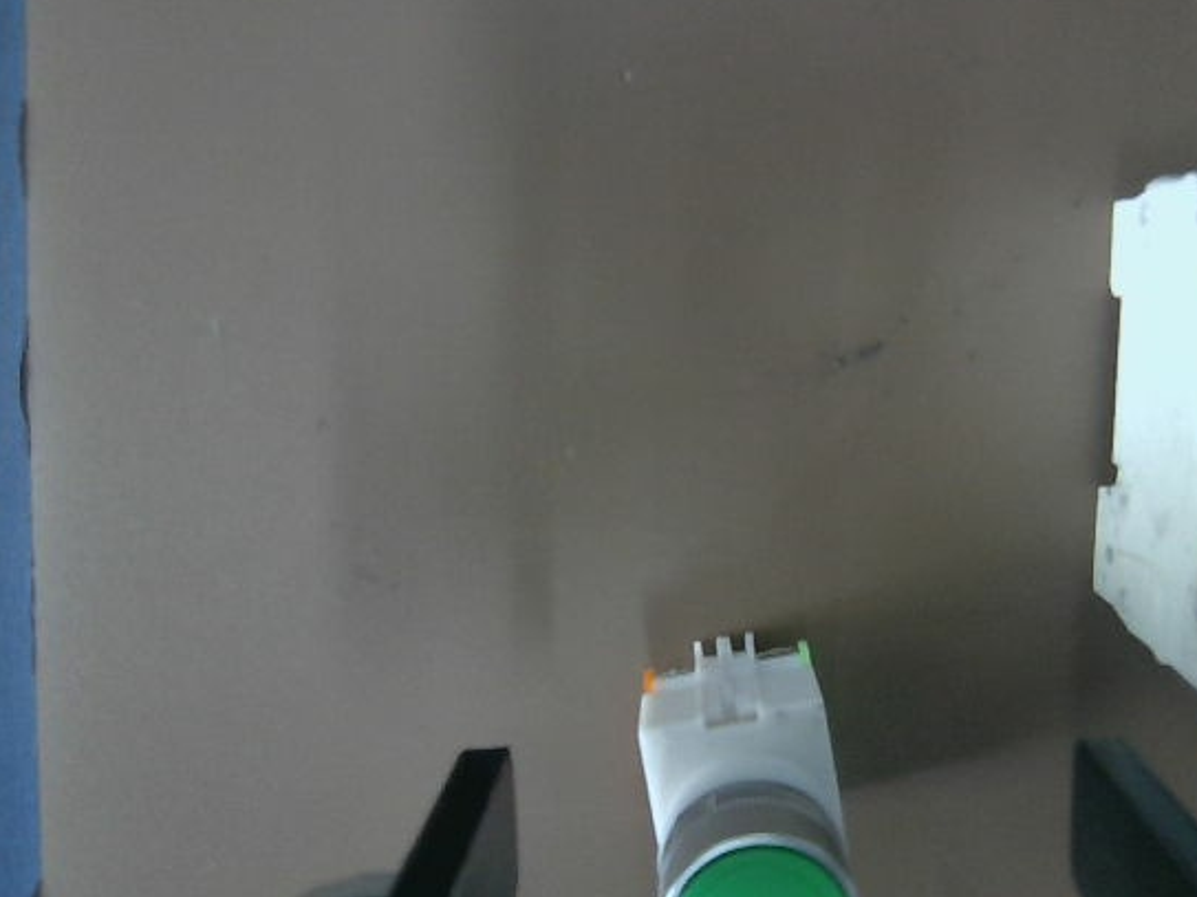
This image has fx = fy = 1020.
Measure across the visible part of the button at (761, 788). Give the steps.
True size ~ 3.0 cm
Endpoints: (648, 800), (837, 780)
Size in the image = sqrt((837 - 648)**2 + (800 - 780)**2) = 190 px
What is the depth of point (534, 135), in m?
0.180
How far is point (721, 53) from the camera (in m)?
0.179
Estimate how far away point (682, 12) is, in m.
0.178
